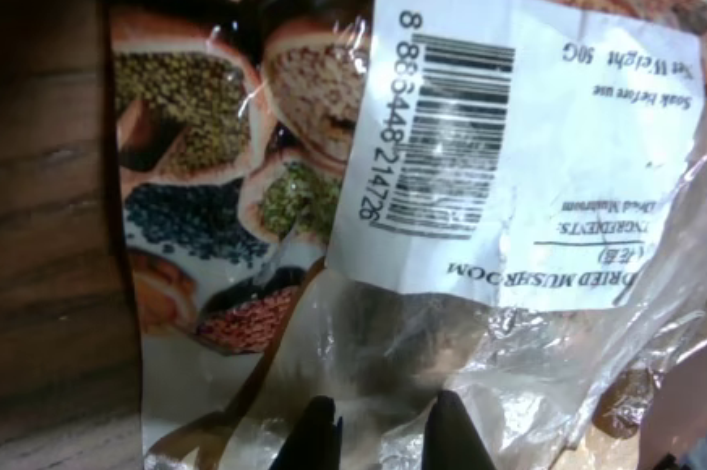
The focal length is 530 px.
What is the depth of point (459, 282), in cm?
6.9
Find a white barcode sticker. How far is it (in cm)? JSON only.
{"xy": [531, 107], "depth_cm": 5.9}
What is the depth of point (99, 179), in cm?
6.0
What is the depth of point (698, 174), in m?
0.070
